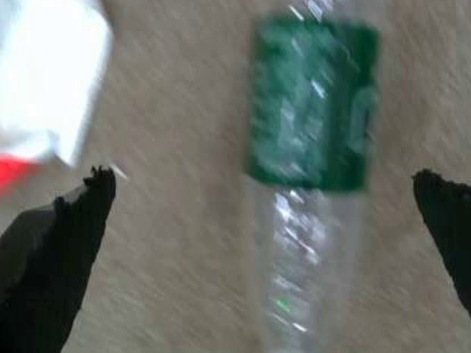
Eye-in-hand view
width (the green label) (inches) ... 2.1
the green label depth from viewpoint (inches) ... 5.9
